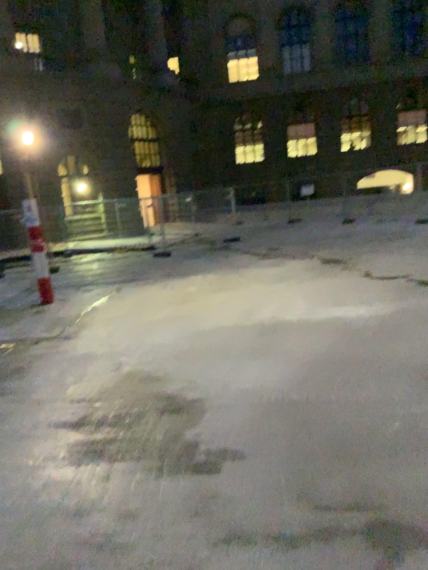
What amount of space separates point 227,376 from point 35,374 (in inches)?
79.2

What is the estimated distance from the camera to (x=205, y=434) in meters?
3.35

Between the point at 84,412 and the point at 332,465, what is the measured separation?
2071 millimetres

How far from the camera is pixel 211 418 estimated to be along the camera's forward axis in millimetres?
3572

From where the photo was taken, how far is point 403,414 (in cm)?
334

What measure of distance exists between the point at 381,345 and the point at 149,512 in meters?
3.05

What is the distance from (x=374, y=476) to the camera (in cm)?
266

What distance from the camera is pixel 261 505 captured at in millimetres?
2514

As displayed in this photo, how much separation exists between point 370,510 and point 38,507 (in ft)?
5.93

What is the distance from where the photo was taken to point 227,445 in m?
3.16

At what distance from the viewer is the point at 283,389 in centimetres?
396

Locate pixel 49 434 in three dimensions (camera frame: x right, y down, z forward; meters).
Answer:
(-1.24, 1.17, 3.58)

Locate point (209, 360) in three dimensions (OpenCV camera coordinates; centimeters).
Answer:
(-3, 83, 481)

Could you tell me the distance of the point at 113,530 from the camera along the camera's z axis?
2.44 m

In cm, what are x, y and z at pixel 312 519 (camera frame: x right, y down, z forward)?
(49, 120, 237)

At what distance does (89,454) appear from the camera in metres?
3.23
